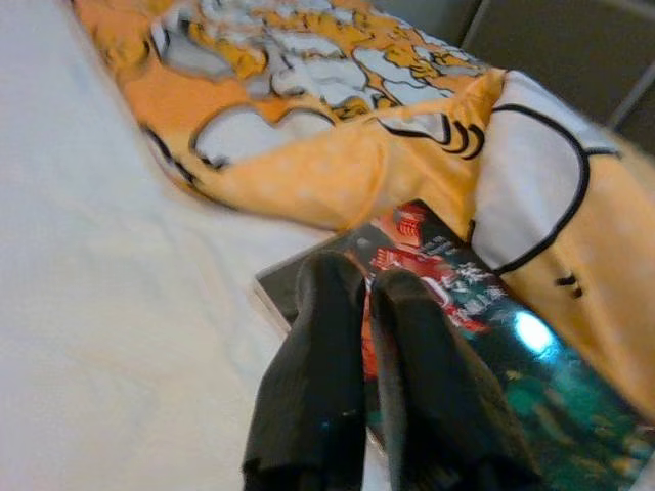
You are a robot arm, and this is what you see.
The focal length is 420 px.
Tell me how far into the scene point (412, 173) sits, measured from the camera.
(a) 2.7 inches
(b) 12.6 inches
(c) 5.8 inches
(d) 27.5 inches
b
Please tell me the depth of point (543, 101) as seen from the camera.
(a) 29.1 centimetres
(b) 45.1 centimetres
a
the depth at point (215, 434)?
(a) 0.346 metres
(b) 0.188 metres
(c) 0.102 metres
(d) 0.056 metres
b
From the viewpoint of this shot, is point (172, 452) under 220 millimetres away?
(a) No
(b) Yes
b
